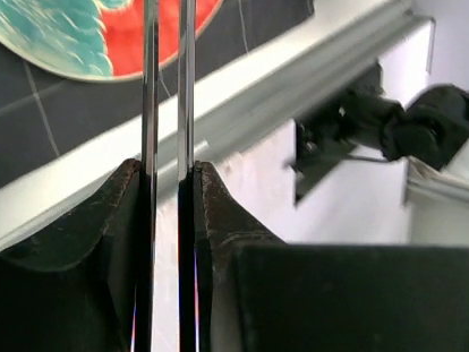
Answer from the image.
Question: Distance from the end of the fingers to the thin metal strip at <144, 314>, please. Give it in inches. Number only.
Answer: 1.9

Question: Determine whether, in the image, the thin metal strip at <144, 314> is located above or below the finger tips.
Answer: below

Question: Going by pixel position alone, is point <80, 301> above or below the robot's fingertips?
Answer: below

